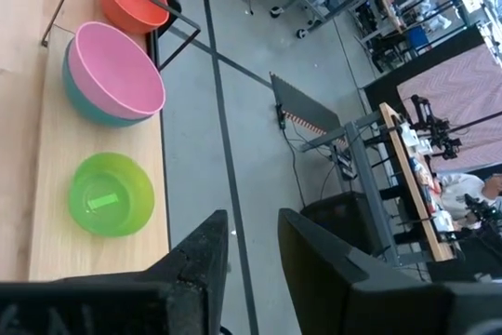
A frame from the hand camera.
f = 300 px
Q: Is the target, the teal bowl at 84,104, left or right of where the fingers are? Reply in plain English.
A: For the teal bowl at 84,104, it's left.
